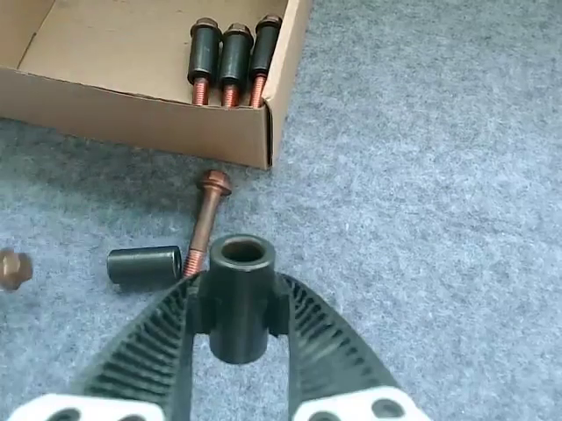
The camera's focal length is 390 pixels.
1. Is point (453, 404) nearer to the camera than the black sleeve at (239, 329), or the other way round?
The black sleeve at (239, 329).
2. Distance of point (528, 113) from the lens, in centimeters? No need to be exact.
~25 centimeters.
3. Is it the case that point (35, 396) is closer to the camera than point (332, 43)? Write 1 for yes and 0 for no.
1
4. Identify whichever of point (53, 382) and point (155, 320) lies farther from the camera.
Point (53, 382).
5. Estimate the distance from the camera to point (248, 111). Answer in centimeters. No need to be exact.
~18 centimeters.
